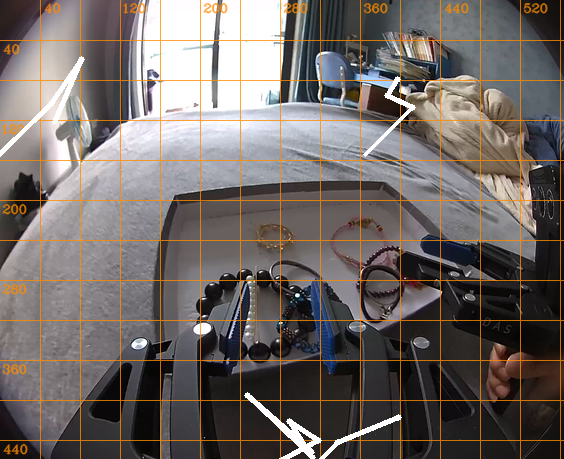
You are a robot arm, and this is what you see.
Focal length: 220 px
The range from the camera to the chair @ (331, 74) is 43.9 inches.
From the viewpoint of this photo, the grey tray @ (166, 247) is 6.6 inches away.
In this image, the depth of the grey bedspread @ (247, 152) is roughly 16.4 inches.
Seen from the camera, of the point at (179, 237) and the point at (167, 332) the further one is the point at (179, 237).
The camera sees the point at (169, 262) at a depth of 6.6 inches.
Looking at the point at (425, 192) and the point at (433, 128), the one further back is the point at (433, 128).
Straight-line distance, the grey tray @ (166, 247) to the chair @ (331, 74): 58.1 inches.
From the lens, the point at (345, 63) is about 38.1 inches away.
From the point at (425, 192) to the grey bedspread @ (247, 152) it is 14.9 inches.
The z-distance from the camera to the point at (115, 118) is 58.3 inches.
